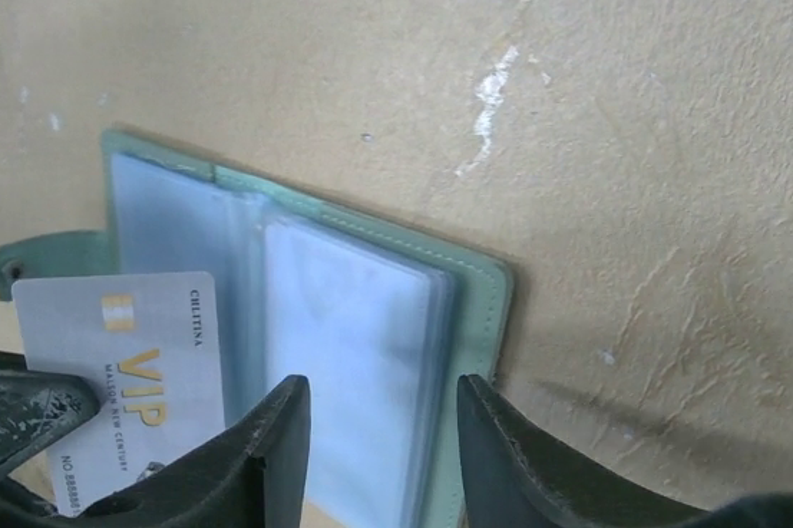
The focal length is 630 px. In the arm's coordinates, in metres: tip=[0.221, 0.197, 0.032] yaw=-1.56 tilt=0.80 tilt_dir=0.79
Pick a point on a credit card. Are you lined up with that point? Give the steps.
Credit card: at (128, 378)
Spot straight below the gripper: (411, 368)
Offset right in the picture ≈ -0.082 m
Offset up in the picture ≈ -0.014 m
Picture right, in the arm's axes = (cos(yaw), sin(yaw)) = (cos(-1.56), sin(-1.56)) = (0.011, -1.000)
Picture up, in the arm's axes = (-sin(yaw), cos(yaw)) = (1.000, 0.011)
Move = offset right · picture right + offset up · picture up = -0.082 · (0.011, -1.000) + (-0.014) · (1.000, 0.011) = (-0.015, 0.082) m
Target = tip + move = (0.221, 0.197) + (-0.015, 0.082) = (0.206, 0.279) m
Distance to move = √((-0.015)² + 0.082²) = 0.083 m
Lined up (within 0.02 m)? 0.083 ≥ 0.02, so no
